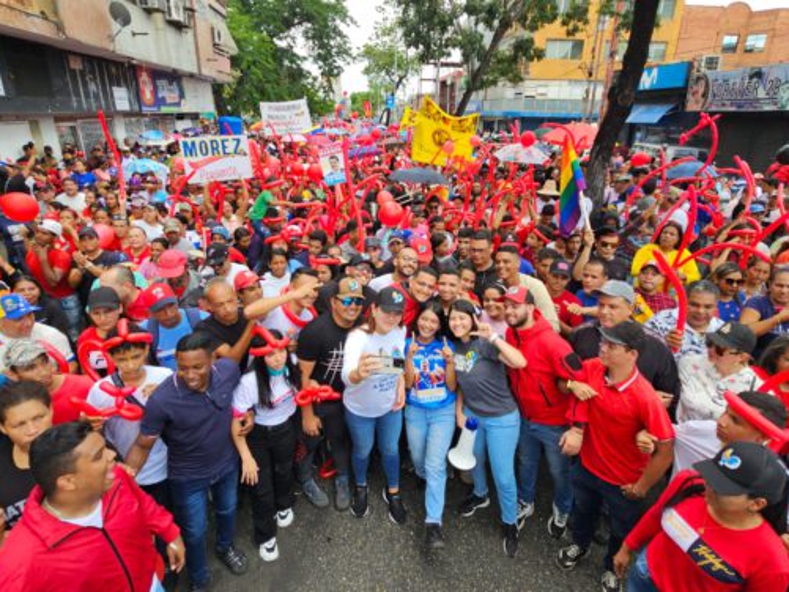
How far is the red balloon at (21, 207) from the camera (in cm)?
420.3
